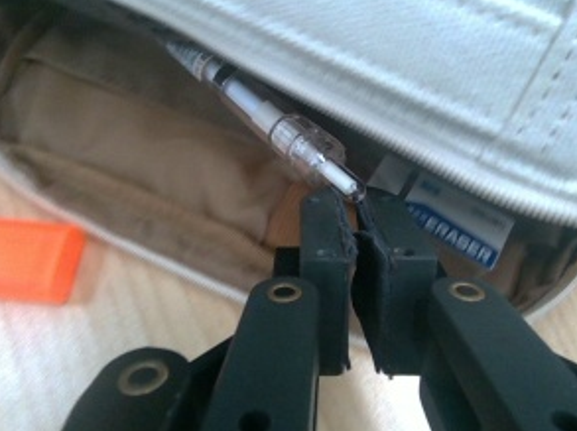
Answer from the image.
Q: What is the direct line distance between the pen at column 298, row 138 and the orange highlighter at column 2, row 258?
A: approx. 9.9cm
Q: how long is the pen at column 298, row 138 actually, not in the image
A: approx. 5.4cm
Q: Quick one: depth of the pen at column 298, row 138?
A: approx. 9.9cm
